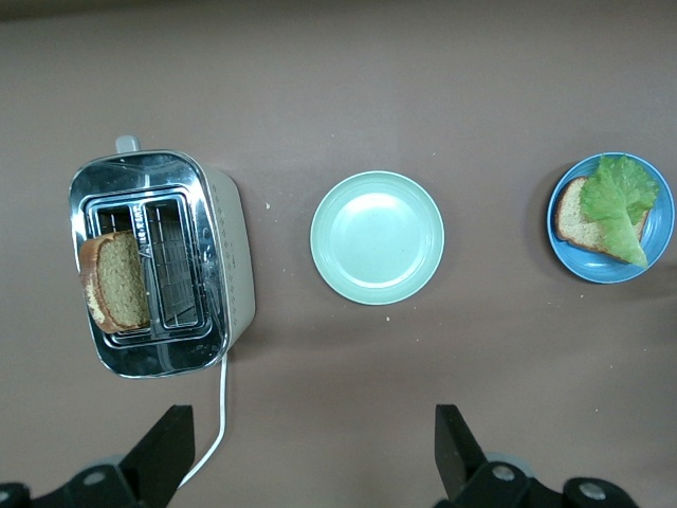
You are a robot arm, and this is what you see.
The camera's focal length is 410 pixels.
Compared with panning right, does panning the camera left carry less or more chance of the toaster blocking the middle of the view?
more
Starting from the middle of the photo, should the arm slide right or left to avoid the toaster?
right
